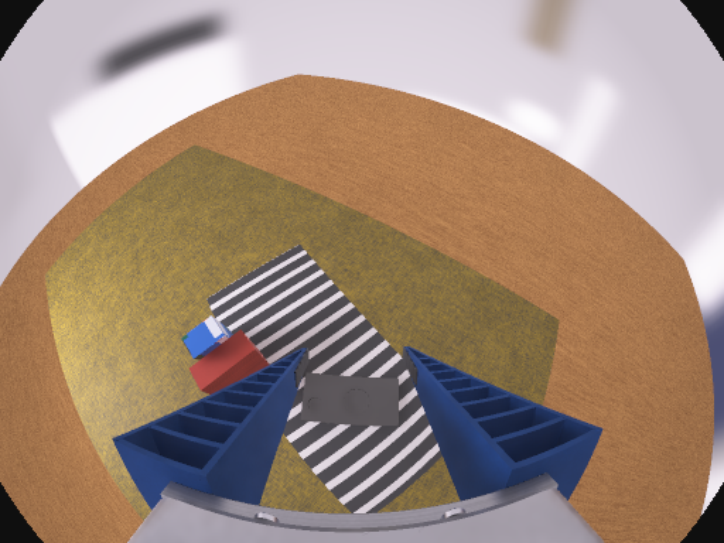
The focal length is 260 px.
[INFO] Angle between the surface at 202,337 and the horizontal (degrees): 18
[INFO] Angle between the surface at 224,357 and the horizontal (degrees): 0
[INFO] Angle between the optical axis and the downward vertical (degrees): 36
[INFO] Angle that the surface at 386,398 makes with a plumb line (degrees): 90
